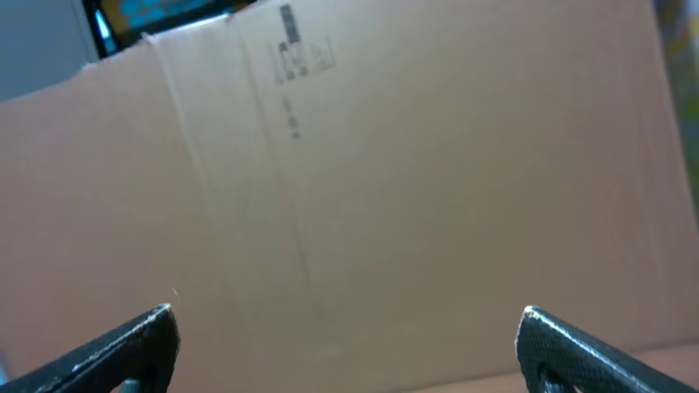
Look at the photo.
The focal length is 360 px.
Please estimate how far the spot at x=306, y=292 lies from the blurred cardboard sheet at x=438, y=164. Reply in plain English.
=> The distance is about 34.1 centimeters.
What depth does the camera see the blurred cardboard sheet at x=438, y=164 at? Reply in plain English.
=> Approximately 62.1 centimeters.
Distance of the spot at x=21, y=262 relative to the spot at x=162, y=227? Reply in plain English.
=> 33.5 centimeters or so.
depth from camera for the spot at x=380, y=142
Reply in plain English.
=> I'd say 62.8 centimeters.
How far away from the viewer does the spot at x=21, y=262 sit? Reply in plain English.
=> 73.7 centimeters.
